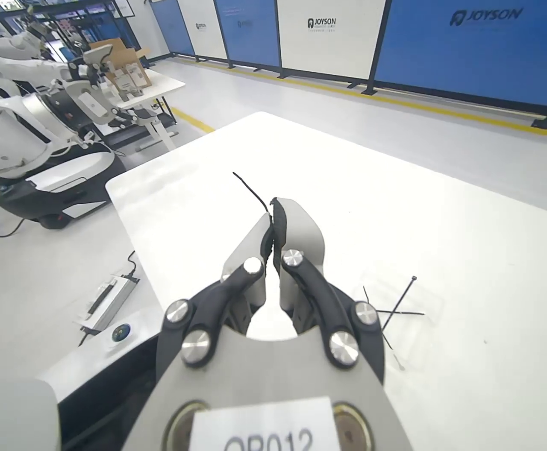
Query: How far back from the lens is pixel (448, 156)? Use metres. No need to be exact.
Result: About 1.36 metres
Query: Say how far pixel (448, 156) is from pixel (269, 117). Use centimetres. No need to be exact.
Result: About 141 centimetres
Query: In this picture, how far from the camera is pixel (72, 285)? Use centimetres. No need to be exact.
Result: About 120 centimetres
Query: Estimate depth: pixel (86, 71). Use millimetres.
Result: About 328 millimetres
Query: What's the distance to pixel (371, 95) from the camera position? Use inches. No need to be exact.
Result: About 79 inches
